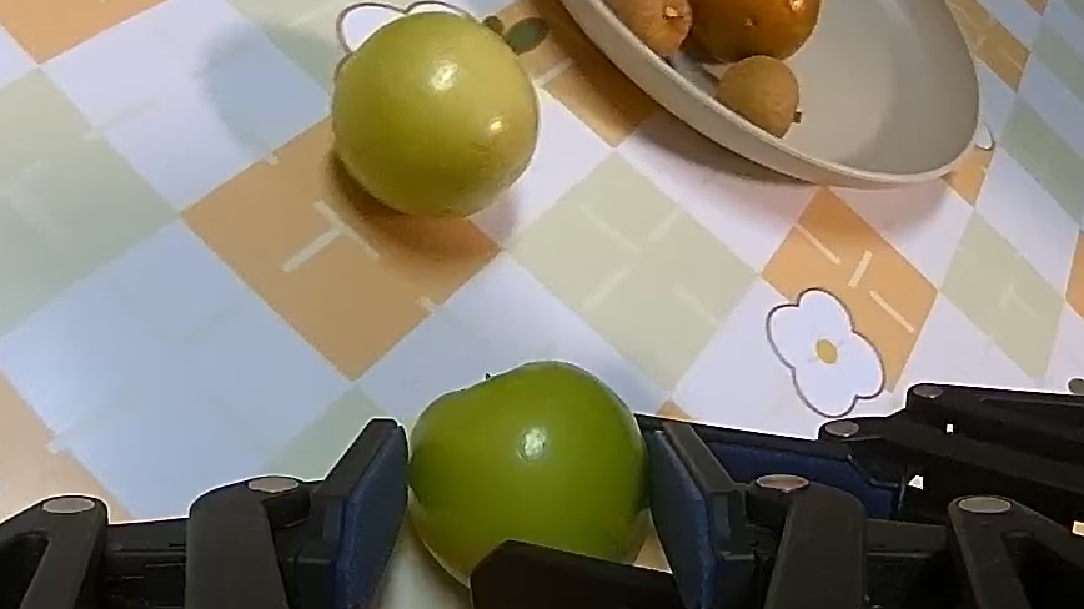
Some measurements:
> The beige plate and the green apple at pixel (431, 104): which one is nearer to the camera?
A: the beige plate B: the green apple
B
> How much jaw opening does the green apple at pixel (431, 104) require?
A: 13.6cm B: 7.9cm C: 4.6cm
C
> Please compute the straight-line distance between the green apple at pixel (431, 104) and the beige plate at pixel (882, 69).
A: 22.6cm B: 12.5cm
A
